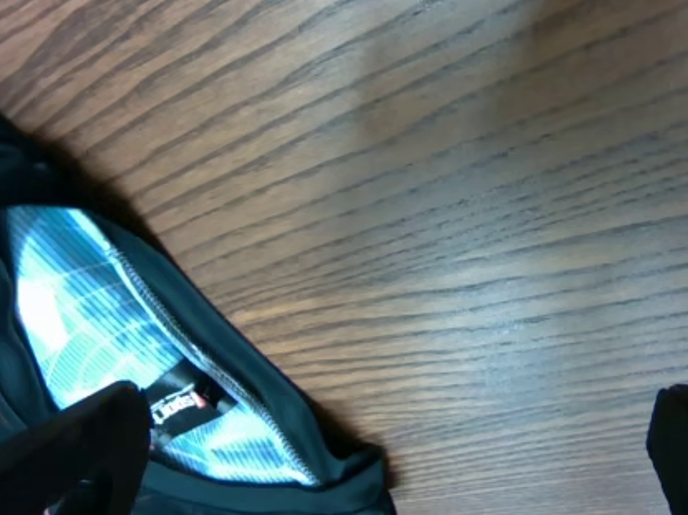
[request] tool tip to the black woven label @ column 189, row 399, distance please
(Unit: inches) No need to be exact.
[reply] The gap is 6 in.
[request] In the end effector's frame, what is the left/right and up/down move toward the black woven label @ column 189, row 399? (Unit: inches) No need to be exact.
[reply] You'd move 3 in to the left and 3 in down.
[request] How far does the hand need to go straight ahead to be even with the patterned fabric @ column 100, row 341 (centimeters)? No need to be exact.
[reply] Looks like 10 cm.
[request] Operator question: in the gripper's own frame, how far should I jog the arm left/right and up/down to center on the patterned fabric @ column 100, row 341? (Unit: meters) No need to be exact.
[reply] Aligning the claw with the patterned fabric @ column 100, row 341 in the end effector's frame takes 0.12 m to the left and 0.06 m down.
